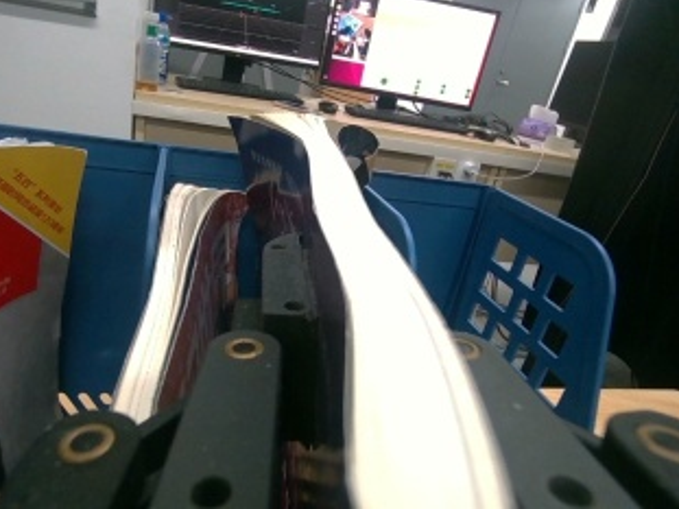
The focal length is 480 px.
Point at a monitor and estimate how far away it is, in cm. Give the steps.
Location: (409, 40)
Endpoints: (330, 36), (484, 68)
Span in pixels = √((484 − 330)² + (68 − 36)²) = 157 px
Actual span ≈ 61.0 cm
Depth = focal length × actual span ÷ span in pixels = 480 × 61.0 ÷ 157 = 186.5 cm
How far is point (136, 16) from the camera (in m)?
1.224
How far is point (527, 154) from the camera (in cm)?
157.8
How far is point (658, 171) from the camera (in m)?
1.283
